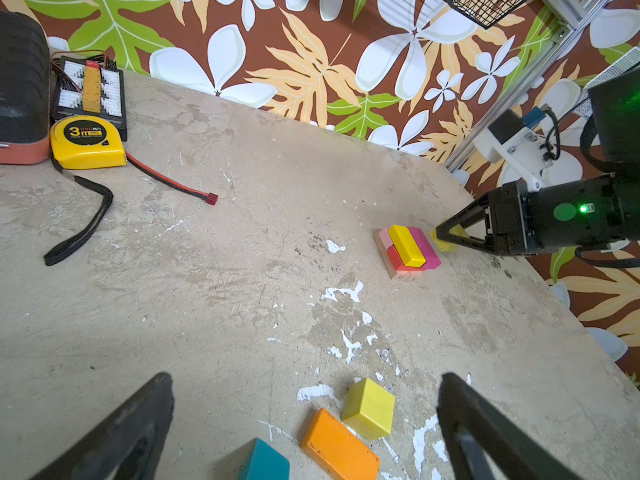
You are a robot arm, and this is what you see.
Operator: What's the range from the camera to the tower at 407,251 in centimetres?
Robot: 36.5 centimeters.
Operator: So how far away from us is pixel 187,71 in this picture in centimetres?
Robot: 47.3 centimeters.
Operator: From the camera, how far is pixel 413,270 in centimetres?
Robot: 38.3 centimeters.
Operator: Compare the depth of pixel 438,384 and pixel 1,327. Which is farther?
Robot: Pixel 438,384.
